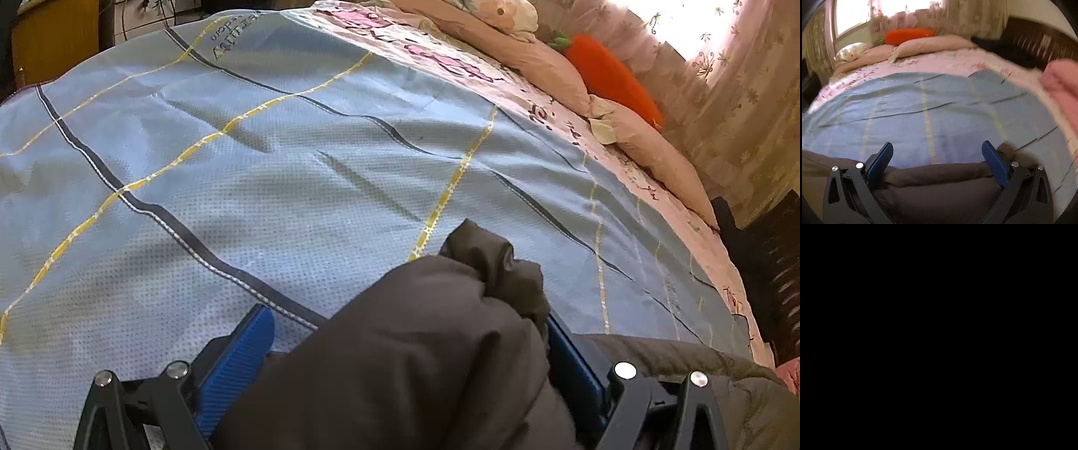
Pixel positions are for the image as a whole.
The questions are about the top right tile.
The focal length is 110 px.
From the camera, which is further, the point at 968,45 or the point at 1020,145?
the point at 968,45

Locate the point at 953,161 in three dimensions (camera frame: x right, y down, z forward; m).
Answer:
(0.028, 0.093, 0.180)

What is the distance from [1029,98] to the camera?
293mm

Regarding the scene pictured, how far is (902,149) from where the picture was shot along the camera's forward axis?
19.7cm

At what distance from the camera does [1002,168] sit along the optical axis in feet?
0.213

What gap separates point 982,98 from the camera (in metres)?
0.303

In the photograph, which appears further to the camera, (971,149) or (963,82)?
(963,82)

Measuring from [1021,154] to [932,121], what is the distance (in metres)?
0.228

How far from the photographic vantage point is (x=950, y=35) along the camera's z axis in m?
0.871

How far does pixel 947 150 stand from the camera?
0.646ft

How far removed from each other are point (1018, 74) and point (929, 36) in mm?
817

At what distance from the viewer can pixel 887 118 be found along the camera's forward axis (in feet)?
0.839

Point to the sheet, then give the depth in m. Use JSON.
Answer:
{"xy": [922, 112], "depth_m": 0.271}

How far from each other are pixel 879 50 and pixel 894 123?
0.781m

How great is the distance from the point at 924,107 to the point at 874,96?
200 mm

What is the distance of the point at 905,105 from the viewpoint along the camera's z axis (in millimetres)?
288

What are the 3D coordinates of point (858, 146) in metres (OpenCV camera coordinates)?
(-0.196, 0.084, 0.191)
